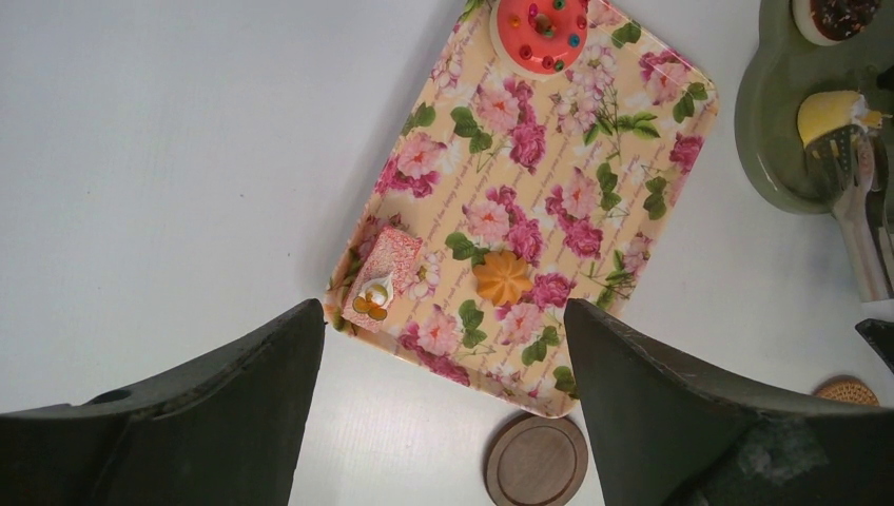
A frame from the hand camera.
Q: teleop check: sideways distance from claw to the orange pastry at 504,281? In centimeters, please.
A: 4.1 right
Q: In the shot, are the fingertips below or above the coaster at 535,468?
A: above
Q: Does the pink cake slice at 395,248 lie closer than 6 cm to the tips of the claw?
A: no
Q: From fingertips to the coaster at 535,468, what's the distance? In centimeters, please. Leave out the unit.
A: 27.1
